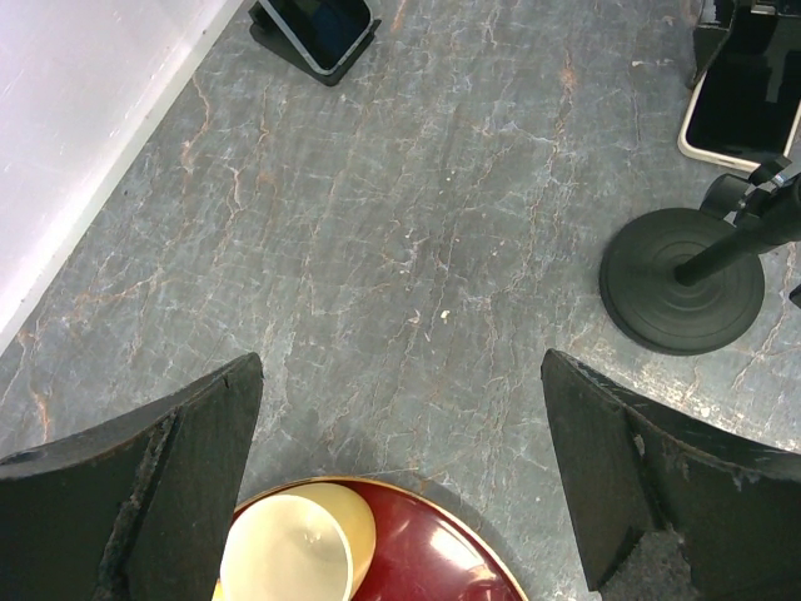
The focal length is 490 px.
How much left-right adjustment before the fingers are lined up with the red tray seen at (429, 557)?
0.7 in to the right, approximately.
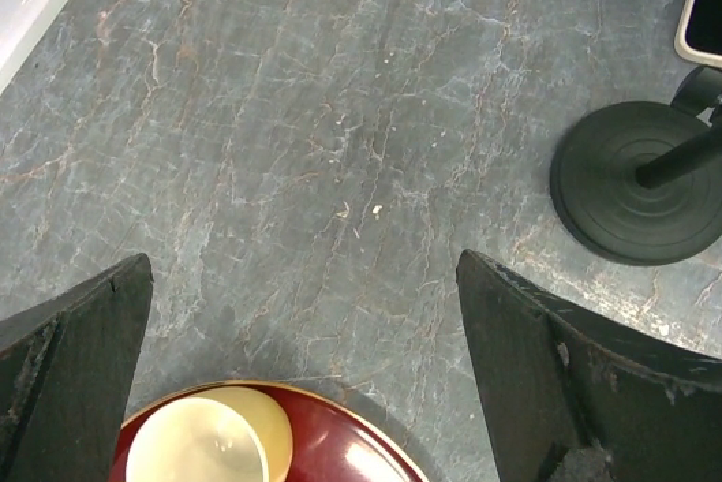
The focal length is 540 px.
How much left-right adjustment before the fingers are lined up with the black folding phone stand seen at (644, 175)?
8.4 in to the right, approximately.
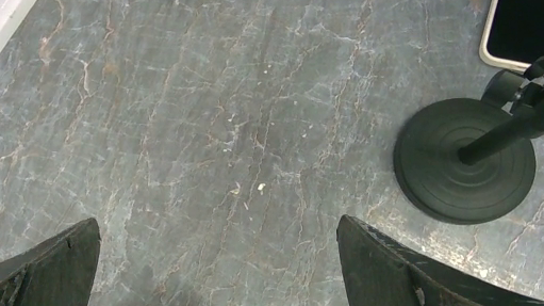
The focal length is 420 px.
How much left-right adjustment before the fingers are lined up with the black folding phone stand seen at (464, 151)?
7.9 in to the right, approximately.
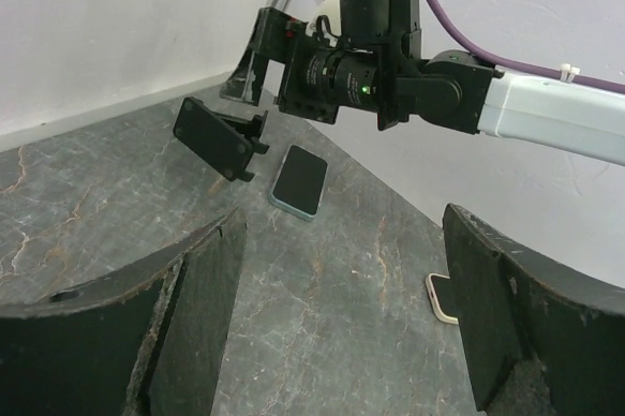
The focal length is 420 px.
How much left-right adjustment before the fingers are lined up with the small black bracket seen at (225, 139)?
6.3 in to the left, approximately.
